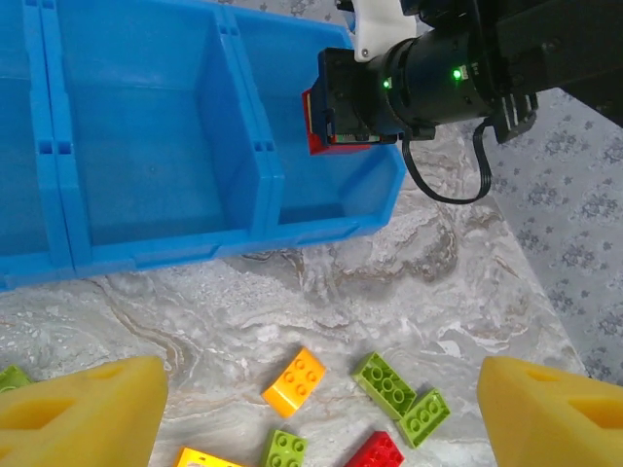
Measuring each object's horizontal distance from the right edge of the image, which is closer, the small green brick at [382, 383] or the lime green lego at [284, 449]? the small green brick
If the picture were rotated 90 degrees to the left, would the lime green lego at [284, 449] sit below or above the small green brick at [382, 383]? below
